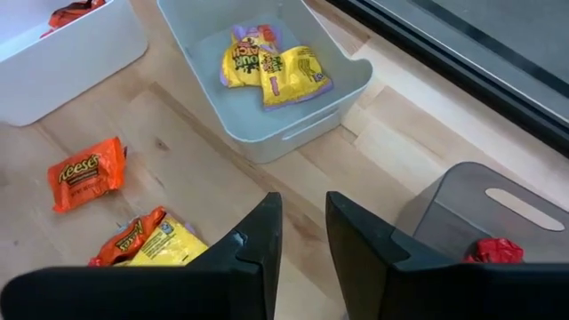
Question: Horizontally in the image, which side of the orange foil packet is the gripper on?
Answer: right

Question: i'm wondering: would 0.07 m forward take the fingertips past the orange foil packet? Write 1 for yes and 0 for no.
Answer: 0

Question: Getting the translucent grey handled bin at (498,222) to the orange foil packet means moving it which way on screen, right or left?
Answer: left

